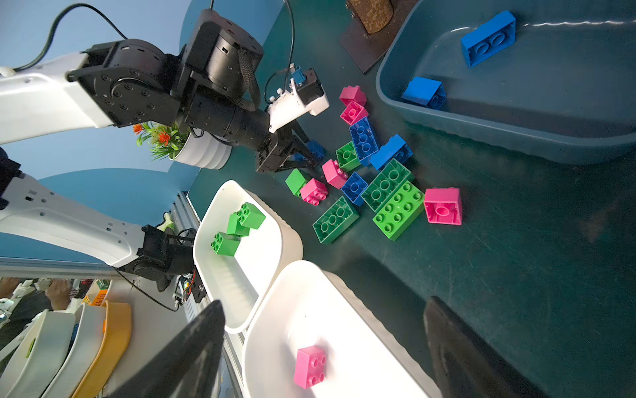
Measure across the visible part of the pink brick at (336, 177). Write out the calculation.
True span ≈ 4.2 cm
Opposite edges: (324, 163), (343, 185)
Span in pixels = √((343 - 324)² + (185 - 163)²) = 29 px
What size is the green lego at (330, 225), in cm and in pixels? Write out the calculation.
True span ≈ 6.6 cm
Opposite edges: (318, 237), (351, 205)
Span in pixels = √((351 - 318)² + (237 - 205)²) = 46 px
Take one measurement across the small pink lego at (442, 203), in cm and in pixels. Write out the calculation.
True span ≈ 3.8 cm
Opposite edges: (442, 188), (443, 223)
Span in pixels = √((443 - 442)² + (223 - 188)²) = 35 px
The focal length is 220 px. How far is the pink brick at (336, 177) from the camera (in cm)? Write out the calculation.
Distance from the camera = focal length · true span / span in pixels = 220 · 4.2 / 29 = 31.9 cm
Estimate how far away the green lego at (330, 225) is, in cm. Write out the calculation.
Distance from the camera = focal length · true span / span in pixels = 220 · 6.6 / 46 = 31.6 cm
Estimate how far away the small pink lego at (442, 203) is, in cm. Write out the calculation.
Distance from the camera = focal length · true span / span in pixels = 220 · 3.8 / 35 = 23.9 cm
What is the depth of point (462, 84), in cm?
28.3
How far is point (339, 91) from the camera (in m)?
0.423
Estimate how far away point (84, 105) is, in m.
0.236
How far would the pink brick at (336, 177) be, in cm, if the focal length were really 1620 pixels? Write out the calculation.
Distance from the camera = focal length · true span / span in pixels = 1620 · 4.2 / 29 = 234.6 cm
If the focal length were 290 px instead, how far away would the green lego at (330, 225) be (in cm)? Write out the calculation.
Distance from the camera = focal length · true span / span in pixels = 290 · 6.6 / 46 = 41.6 cm
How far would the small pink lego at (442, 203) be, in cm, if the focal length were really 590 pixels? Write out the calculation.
Distance from the camera = focal length · true span / span in pixels = 590 · 3.8 / 35 = 64.1 cm
